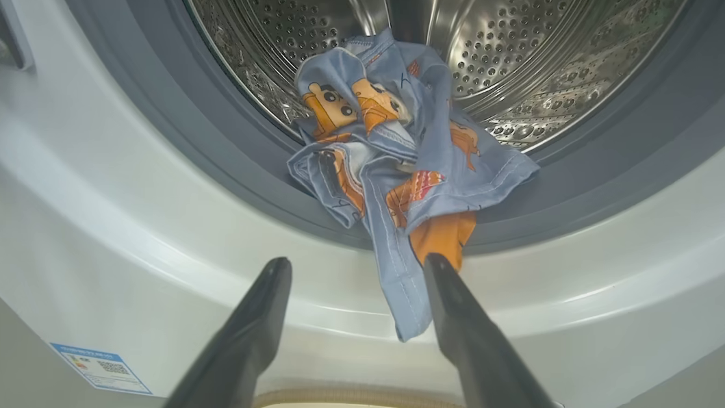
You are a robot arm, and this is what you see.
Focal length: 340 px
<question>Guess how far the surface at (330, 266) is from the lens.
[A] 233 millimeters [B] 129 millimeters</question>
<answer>[A]</answer>
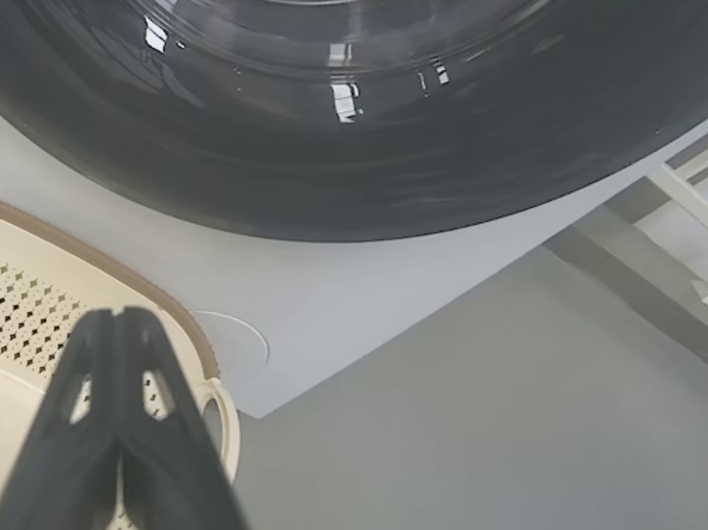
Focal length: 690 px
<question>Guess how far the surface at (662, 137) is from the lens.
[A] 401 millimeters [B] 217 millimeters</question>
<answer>[A]</answer>
